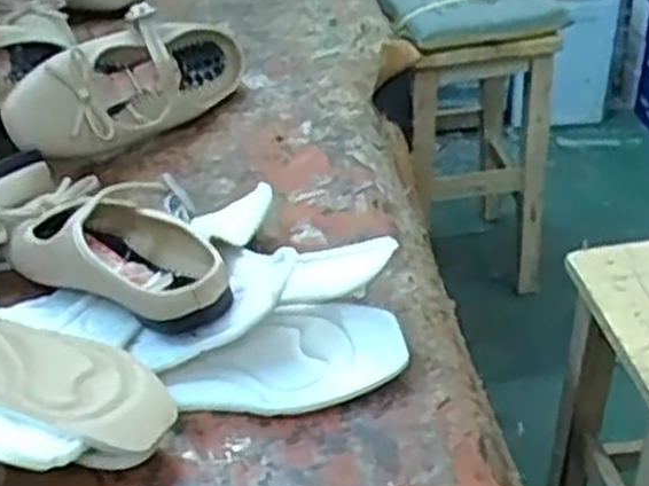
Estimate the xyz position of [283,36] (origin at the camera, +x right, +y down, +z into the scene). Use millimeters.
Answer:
(-43, -214, 977)

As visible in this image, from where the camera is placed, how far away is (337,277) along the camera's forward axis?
563 mm

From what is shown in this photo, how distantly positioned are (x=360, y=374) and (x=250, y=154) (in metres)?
0.307

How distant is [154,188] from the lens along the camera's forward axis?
611mm

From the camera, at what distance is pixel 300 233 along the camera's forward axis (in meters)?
0.682

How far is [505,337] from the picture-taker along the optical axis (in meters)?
1.646

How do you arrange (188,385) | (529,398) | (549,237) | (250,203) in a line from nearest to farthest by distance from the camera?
(188,385), (250,203), (529,398), (549,237)

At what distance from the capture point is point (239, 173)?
0.757m

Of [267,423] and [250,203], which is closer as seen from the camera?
[267,423]

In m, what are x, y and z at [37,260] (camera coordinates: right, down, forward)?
(-0.195, 0.012, 0.616)

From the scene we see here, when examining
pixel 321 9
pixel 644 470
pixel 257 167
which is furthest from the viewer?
pixel 321 9

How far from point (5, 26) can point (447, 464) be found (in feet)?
1.868

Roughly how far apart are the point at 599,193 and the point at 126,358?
1689 millimetres

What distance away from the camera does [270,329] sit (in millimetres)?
560

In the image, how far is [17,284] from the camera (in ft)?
2.173

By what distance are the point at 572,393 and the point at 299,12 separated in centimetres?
54.9

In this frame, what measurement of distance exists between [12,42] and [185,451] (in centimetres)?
45.8

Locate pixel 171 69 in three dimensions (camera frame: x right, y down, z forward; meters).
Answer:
(-0.136, -0.152, 0.822)

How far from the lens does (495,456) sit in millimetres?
493

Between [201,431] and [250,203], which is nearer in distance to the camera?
[201,431]

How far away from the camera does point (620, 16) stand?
2.263 meters

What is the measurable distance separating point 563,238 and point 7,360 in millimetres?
1561

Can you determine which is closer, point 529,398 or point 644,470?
point 644,470
